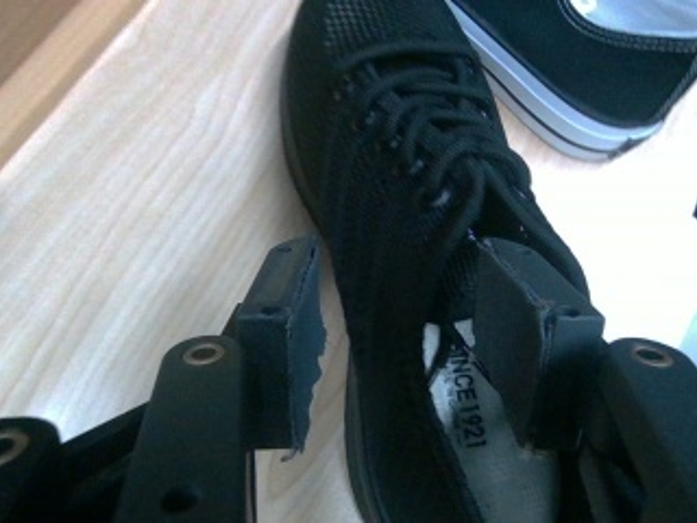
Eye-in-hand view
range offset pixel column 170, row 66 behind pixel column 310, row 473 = 4.9 cm
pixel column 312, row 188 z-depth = 21.0 cm
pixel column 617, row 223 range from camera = 24.4 cm
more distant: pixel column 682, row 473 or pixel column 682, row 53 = Pixel column 682, row 53
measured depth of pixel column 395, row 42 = 17.3 cm
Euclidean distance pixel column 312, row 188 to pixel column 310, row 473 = 12.4 cm
